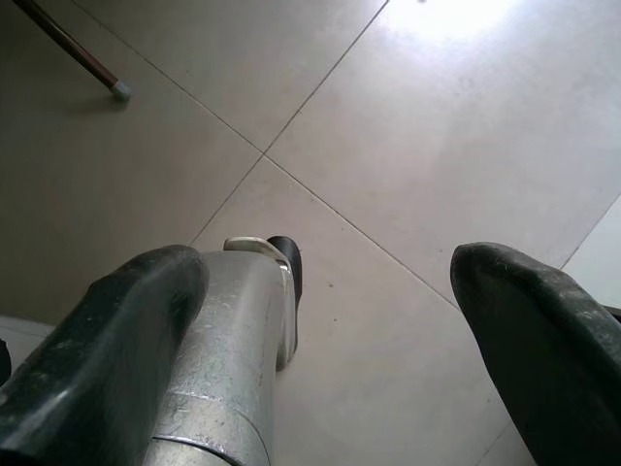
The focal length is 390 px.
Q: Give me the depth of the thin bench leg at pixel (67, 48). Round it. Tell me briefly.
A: Along the camera's viewing axis, the thin bench leg at pixel (67, 48) is 56 centimetres out.
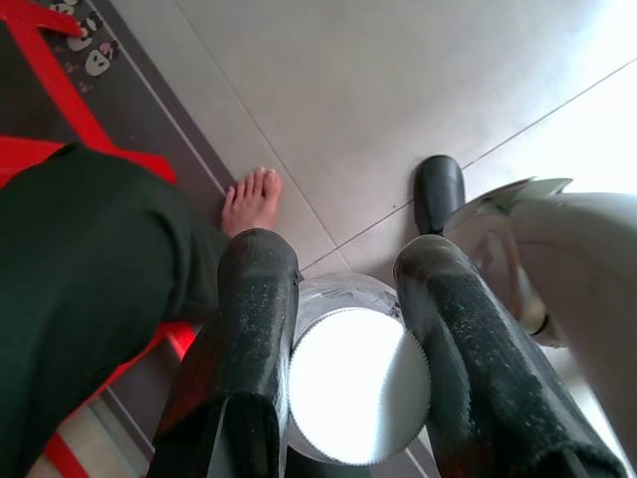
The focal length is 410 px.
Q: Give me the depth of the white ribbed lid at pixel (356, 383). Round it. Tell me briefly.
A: Along the camera's viewing axis, the white ribbed lid at pixel (356, 383) is 7 centimetres out.
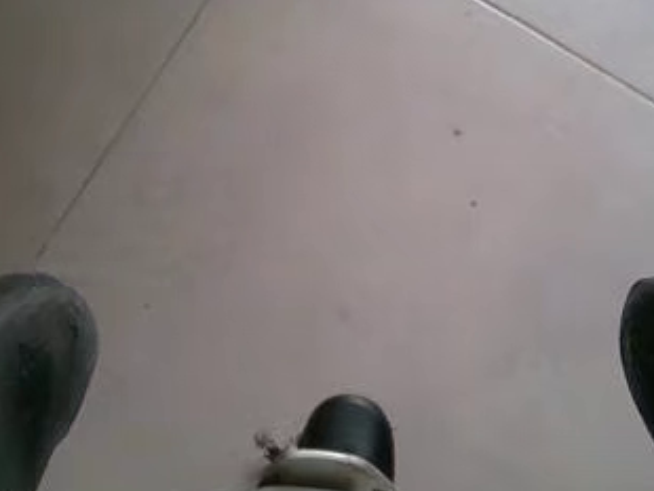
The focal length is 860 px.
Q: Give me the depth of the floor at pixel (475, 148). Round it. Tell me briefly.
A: Along the camera's viewing axis, the floor at pixel (475, 148) is 64 centimetres out.
